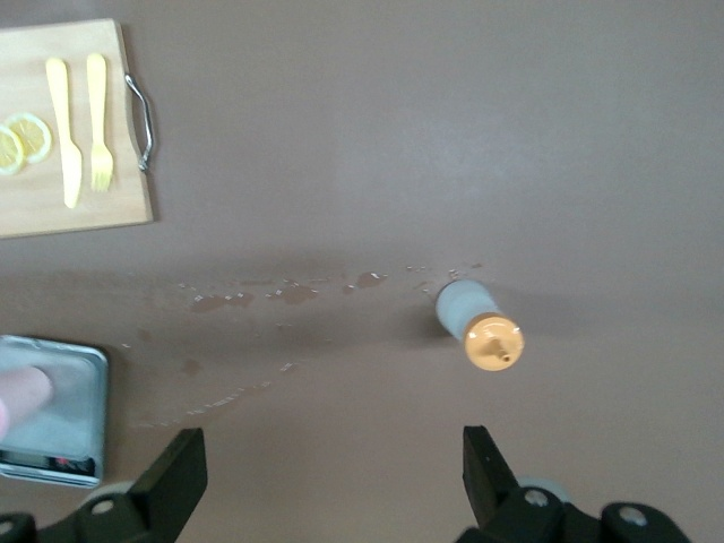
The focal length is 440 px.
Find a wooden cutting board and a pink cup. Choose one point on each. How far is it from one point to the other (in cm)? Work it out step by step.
Wooden cutting board: at (34, 208), depth ≈ 54.6 cm
Pink cup: at (26, 387), depth ≈ 52.3 cm
Offset across the image ≈ 21.9 cm
Depth offset = 54.6 − 52.3 = 2.3 cm
Distance = √(offset across the image² + depth offset²) = √(21.9² + 2.3²) = 22.0 cm
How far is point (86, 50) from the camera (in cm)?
51.5
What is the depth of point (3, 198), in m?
0.55
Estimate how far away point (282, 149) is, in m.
0.54
